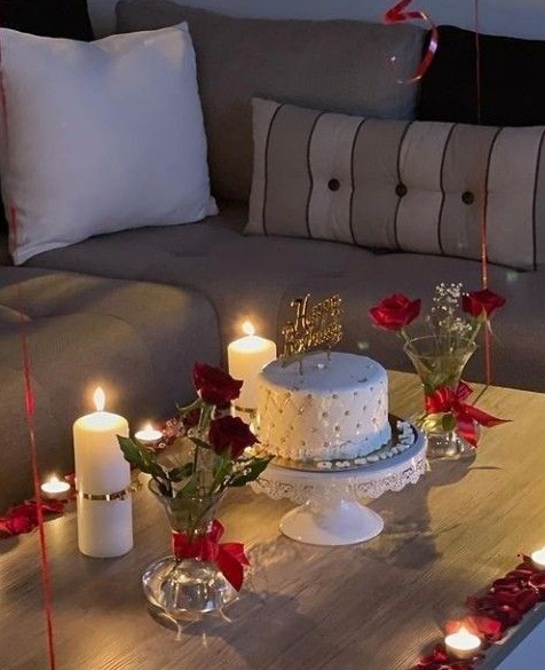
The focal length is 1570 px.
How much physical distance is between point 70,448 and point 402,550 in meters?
0.70

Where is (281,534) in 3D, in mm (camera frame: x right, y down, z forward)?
(11, 247, 1952)

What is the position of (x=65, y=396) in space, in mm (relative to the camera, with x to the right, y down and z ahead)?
(-320, 96, 2447)

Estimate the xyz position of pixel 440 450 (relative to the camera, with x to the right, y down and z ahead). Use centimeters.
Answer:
(23, 16, 219)

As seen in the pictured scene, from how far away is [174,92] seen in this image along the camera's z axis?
3229mm

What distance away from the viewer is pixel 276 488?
187 cm

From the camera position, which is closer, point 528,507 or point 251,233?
point 528,507

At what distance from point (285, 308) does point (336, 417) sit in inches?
39.6

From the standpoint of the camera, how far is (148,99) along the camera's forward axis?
317 cm

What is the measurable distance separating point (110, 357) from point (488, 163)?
2.79 feet

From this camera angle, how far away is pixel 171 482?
1.76 m

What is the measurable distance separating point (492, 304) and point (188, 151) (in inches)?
46.4

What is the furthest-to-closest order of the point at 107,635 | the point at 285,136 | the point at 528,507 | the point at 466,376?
the point at 285,136
the point at 466,376
the point at 528,507
the point at 107,635

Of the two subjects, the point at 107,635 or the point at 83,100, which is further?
the point at 83,100

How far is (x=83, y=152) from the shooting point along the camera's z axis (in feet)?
10.0

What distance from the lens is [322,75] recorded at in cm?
325

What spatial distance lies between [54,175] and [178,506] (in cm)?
143

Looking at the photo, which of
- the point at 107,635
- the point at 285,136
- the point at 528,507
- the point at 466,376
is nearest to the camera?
the point at 107,635

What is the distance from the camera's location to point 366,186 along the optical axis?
121 inches

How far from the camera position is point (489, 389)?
2.45 metres

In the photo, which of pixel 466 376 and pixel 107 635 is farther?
pixel 466 376

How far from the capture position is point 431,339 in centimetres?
256

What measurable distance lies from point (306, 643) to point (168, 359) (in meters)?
1.06
